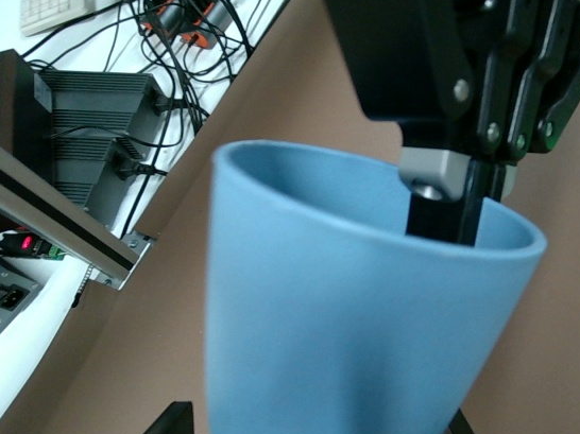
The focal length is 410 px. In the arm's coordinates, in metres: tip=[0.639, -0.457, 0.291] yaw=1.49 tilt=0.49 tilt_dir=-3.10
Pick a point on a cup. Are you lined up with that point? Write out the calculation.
Cup: at (353, 329)
Where the gripper would land: (317, 412)
Offset right in the picture ≈ 0.020 m
Offset up in the picture ≈ 0.016 m
Picture right, in the arm's axes = (cos(yaw), sin(yaw)) = (cos(1.49), sin(1.49)) = (0.081, 0.997)
Picture up, in the arm's axes = (-sin(yaw), cos(yaw)) = (-0.997, 0.081)
Move = offset right × picture right + offset up × picture up = 0.020 × (0.081, 0.997) + 0.016 × (-0.997, 0.081) = (-0.014, 0.021) m
New position = tip + move = (0.639, -0.457) + (-0.014, 0.021) = (0.625, -0.436) m
Length of the move = √((-0.014)² + 0.021²) = 0.025 m
Lined up (within 0.02 m)? 0.025 ≥ 0.02, so no
